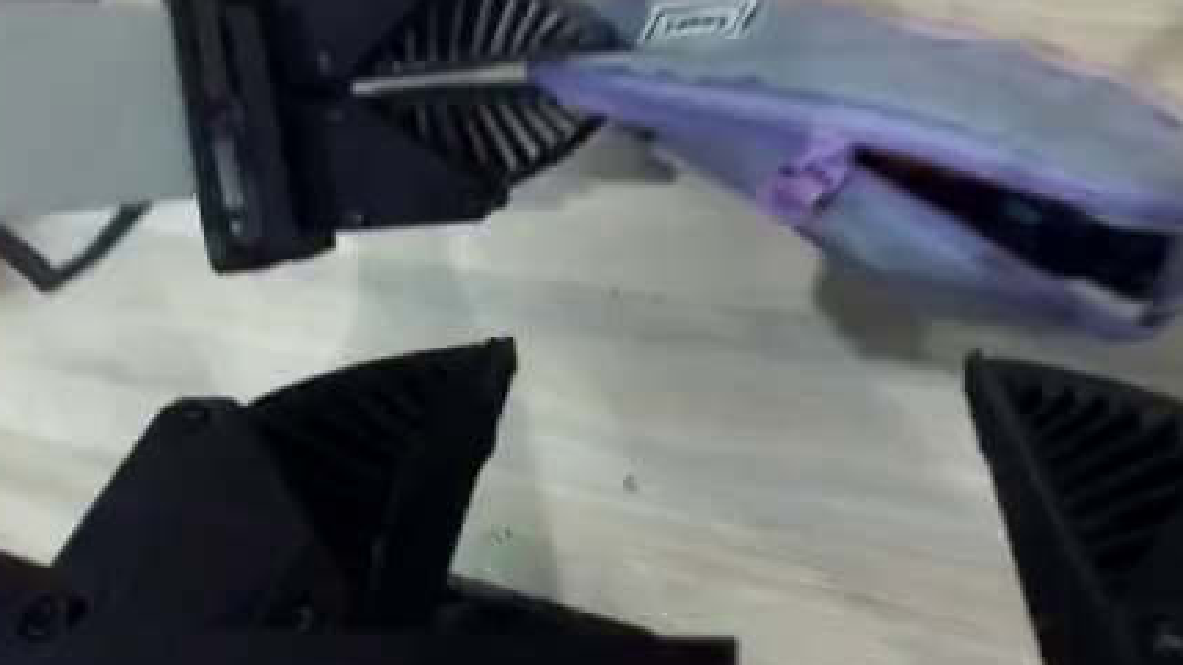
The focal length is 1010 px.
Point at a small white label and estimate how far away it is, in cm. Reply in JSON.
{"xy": [690, 17], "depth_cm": 31.5}
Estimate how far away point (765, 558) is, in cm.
41.4
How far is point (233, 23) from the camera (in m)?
0.271
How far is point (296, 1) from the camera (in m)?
0.282
